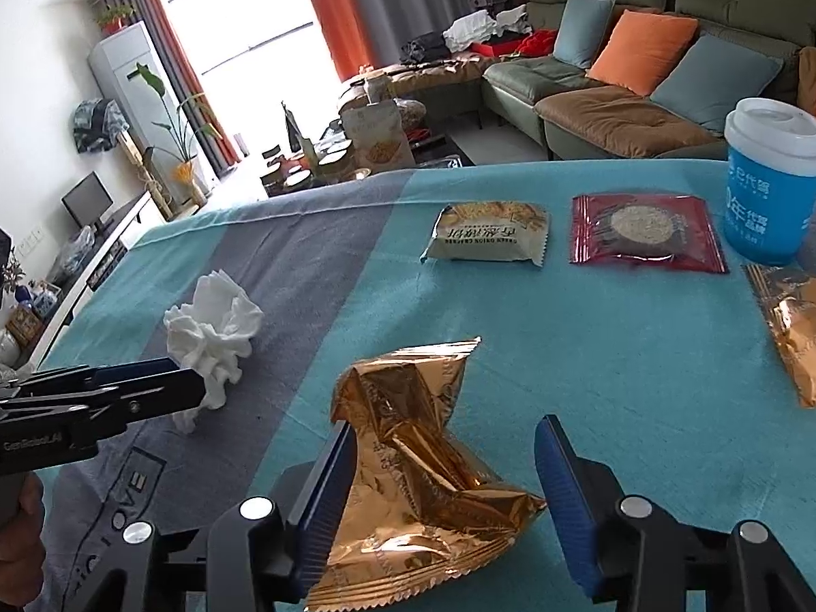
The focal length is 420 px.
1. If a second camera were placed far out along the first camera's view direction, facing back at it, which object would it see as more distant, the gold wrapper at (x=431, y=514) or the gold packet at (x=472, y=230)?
the gold wrapper
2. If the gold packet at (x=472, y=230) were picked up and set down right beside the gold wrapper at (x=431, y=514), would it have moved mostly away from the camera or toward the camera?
toward the camera
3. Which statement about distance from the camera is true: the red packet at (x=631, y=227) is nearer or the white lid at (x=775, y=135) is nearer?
the white lid is nearer
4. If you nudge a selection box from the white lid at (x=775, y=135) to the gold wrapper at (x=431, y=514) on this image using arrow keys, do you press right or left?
left
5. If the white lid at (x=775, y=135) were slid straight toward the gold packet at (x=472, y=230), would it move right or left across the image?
left
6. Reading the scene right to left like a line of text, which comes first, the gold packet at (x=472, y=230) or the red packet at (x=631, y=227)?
the red packet
